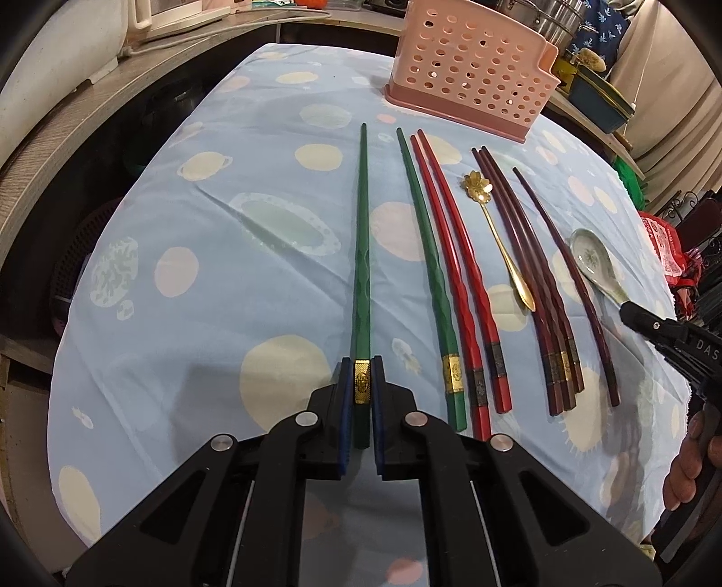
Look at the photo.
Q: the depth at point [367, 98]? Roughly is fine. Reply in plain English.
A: That's 24cm.
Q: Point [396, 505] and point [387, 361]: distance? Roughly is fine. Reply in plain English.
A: That's roughly 7cm.
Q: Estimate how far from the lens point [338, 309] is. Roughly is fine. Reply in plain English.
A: Maybe 14cm.
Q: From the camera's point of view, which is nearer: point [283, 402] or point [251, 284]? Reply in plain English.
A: That would be point [283, 402].
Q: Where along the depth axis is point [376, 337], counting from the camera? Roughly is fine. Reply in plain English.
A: Its depth is about 13cm.
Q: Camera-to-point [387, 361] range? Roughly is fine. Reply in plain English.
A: Approximately 13cm.
